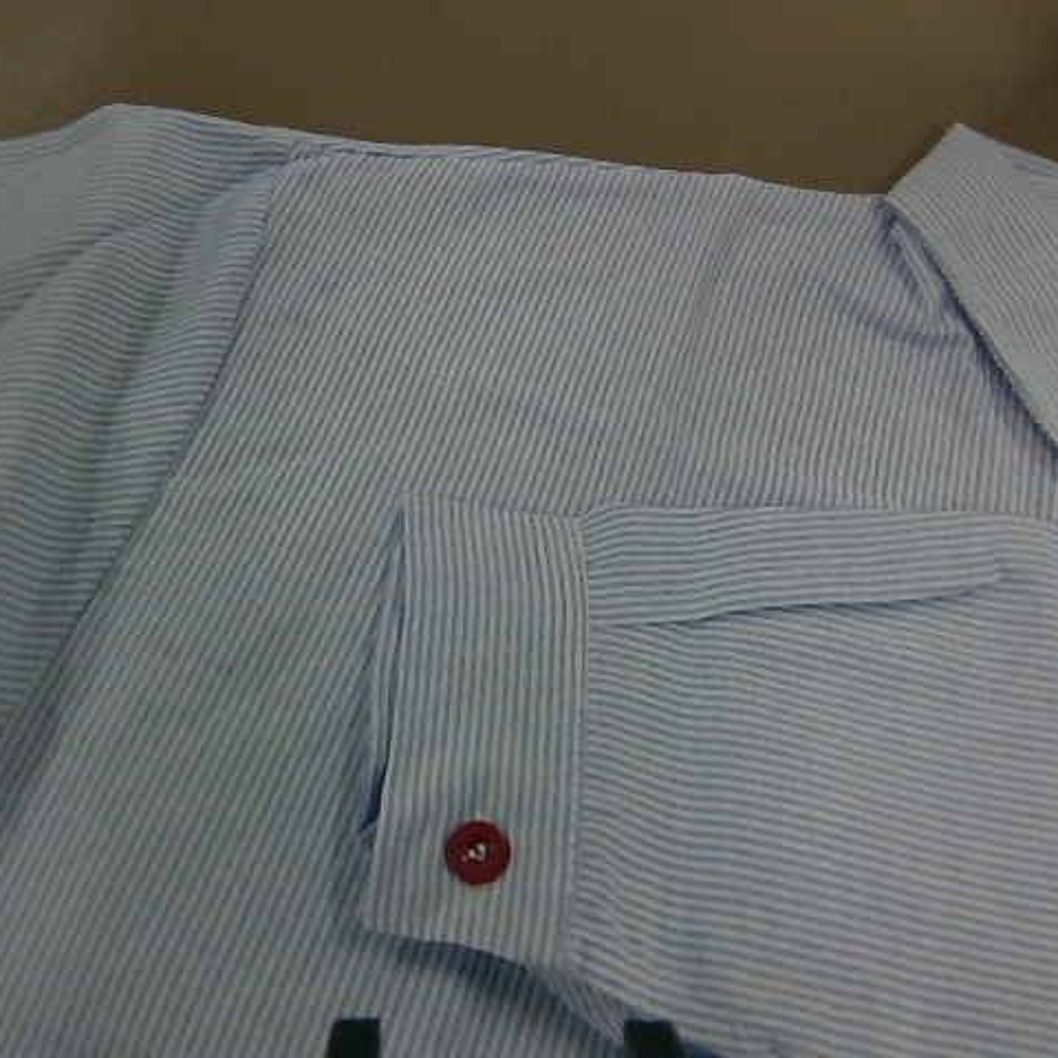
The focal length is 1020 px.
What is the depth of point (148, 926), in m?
0.212
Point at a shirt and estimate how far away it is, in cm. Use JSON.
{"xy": [228, 508], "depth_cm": 25.3}
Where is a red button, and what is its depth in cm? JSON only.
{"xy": [479, 849], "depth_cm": 21.8}
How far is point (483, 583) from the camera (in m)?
0.247
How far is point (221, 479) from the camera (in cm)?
25.7
